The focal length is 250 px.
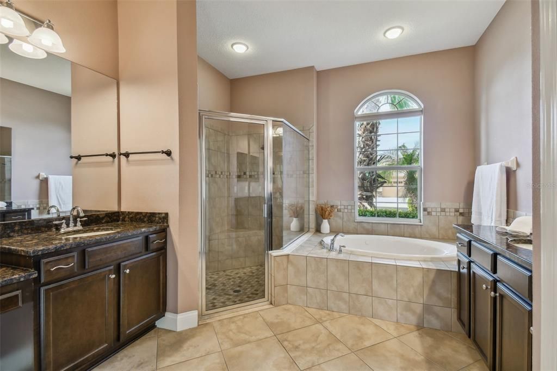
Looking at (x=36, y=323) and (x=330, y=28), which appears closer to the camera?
(x=36, y=323)

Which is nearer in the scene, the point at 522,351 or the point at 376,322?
the point at 522,351

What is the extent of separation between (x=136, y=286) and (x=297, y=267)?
1420 mm

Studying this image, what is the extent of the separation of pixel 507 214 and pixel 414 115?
1.59 meters

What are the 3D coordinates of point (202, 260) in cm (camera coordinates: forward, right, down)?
(230, -69, 68)

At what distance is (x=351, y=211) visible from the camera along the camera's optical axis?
11.7 feet

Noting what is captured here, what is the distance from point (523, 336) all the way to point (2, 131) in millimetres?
3015

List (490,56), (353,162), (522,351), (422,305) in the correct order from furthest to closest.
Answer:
(353,162) > (490,56) > (422,305) > (522,351)

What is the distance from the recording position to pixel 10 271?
1258 millimetres

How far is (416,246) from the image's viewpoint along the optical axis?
3033mm

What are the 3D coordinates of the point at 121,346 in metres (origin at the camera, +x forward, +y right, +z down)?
(1.79, -1.12, 1.15)

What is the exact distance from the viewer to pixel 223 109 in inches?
151

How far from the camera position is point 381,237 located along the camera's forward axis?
3260 mm

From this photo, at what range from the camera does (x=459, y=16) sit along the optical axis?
2.52m

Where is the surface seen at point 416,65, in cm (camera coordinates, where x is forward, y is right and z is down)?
(330, 181, -158)

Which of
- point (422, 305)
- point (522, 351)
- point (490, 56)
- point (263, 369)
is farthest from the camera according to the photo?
point (490, 56)

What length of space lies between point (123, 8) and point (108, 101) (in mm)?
854

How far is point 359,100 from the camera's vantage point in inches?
140

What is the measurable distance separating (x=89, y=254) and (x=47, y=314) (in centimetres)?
35

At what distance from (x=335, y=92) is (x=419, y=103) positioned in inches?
43.6

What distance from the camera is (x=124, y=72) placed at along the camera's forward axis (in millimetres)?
2268

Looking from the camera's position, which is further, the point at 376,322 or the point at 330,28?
the point at 330,28

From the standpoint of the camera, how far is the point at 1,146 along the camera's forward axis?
1.56m
